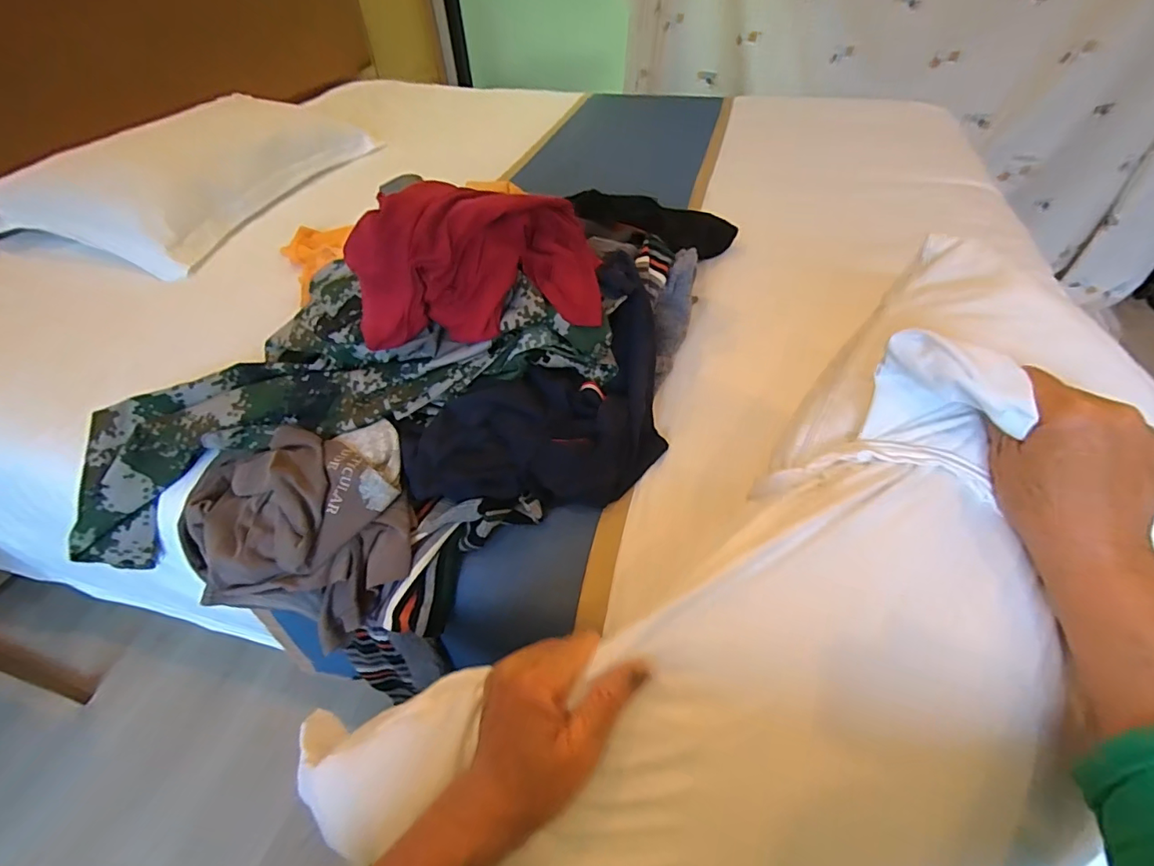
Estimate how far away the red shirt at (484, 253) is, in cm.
58.6
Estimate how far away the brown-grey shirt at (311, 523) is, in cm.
58.3
